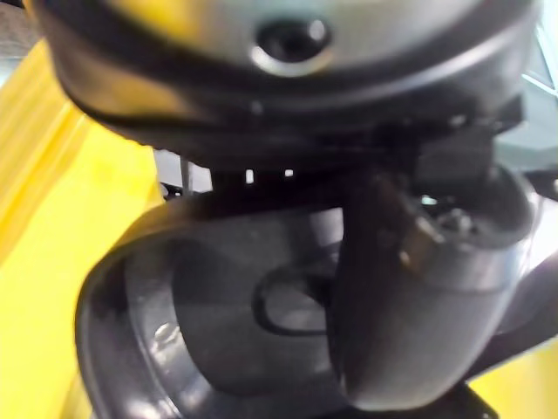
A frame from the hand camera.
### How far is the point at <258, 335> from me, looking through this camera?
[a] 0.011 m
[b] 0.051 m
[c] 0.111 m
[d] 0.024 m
c

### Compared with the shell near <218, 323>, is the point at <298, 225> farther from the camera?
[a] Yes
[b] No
b

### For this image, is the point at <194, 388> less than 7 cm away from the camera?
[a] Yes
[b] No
b

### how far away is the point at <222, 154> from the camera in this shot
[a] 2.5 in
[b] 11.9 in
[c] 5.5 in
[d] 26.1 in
a

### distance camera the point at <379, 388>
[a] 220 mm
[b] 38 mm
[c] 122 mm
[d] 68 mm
d

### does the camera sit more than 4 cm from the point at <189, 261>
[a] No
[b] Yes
b

